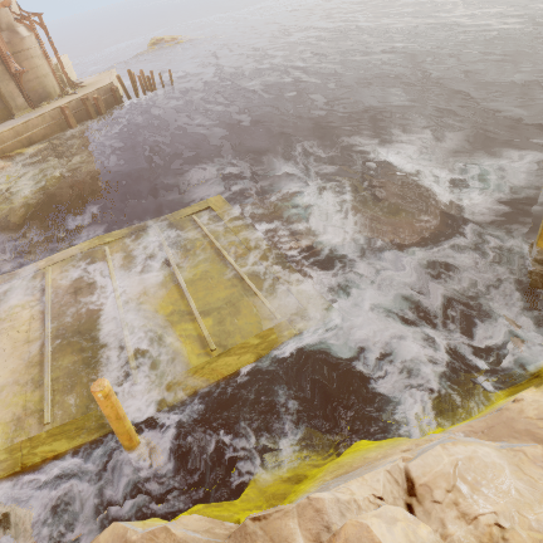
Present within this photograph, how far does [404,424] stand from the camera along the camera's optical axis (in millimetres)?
6950

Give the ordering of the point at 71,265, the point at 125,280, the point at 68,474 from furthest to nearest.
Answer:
the point at 71,265
the point at 125,280
the point at 68,474

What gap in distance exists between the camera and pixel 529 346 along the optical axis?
8.10 metres

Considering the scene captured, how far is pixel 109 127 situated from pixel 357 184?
2029cm

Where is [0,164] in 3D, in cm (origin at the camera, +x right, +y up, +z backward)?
(-1503, 598, -2087)

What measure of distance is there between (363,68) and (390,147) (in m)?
12.5

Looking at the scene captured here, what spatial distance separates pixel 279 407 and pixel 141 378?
274cm

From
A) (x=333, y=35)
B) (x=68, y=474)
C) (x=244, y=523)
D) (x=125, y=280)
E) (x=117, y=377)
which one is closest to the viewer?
(x=244, y=523)

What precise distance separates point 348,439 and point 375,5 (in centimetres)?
5081

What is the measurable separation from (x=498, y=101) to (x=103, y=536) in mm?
19743

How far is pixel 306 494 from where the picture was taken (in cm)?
530

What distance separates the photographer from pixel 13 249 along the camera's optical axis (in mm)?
14753

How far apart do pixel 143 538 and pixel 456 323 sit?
697 centimetres

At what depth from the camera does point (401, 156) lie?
1495 cm

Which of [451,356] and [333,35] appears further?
[333,35]

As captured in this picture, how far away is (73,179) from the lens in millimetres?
18358

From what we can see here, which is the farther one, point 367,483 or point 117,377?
point 117,377

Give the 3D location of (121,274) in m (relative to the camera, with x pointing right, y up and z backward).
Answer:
(-4.15, -0.05, -10.83)

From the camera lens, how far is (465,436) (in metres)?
5.50

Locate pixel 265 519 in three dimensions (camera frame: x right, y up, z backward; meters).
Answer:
(-0.08, -2.54, -4.40)

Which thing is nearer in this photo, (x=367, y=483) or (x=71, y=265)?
(x=367, y=483)

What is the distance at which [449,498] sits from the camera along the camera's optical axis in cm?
446

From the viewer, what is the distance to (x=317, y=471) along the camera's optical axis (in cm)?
603
